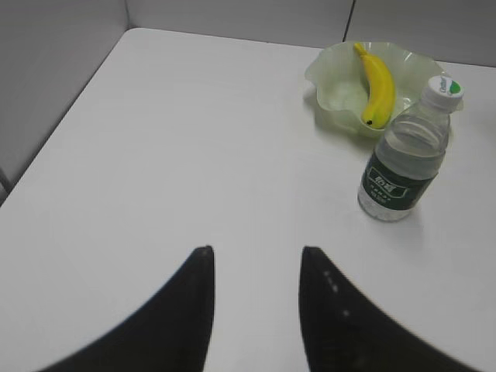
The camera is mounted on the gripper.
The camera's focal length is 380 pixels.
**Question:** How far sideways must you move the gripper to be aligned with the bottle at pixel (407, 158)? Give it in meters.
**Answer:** right: 0.149 meters

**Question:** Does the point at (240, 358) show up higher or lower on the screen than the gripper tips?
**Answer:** lower

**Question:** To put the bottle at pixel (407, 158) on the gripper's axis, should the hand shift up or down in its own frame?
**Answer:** down

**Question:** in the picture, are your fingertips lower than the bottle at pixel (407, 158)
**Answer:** yes

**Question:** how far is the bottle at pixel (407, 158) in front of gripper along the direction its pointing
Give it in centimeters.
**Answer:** about 25.1 centimeters

